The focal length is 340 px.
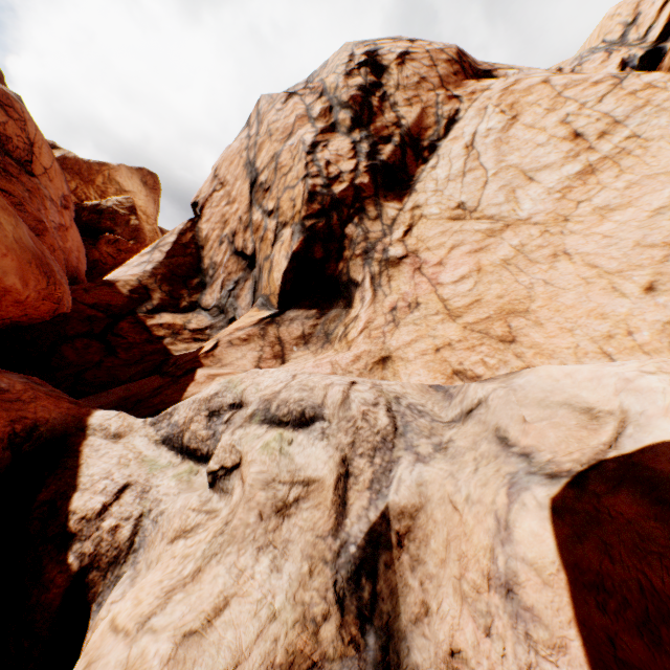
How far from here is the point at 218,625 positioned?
2449 mm

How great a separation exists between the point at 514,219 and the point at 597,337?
5.77 meters

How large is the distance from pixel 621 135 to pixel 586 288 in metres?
7.12

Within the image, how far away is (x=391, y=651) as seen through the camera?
7.73 ft

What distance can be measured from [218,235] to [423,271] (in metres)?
13.3

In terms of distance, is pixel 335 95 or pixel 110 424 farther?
pixel 335 95

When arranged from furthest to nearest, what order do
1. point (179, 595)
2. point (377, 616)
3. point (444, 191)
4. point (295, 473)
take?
point (444, 191), point (295, 473), point (179, 595), point (377, 616)

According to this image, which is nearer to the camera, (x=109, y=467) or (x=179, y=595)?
(x=179, y=595)

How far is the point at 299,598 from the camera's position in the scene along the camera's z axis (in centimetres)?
258

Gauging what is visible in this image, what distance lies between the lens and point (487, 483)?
209cm

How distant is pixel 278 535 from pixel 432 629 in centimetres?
144

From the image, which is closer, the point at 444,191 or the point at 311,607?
the point at 311,607

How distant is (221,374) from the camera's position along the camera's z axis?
32.6 ft

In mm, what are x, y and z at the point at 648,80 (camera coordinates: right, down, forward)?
(11151, -9066, 11914)

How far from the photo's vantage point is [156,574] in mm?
3359

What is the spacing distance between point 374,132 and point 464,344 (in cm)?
1177

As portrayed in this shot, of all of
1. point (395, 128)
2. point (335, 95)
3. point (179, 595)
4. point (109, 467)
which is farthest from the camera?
point (335, 95)

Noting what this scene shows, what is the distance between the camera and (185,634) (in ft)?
7.70

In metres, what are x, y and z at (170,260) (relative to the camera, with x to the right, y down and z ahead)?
(-9.38, -4.26, 19.06)

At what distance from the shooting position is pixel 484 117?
1454 centimetres

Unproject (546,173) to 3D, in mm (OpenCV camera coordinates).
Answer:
(7475, -5703, 11812)

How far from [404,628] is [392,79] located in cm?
2052

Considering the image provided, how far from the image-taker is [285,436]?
149 inches
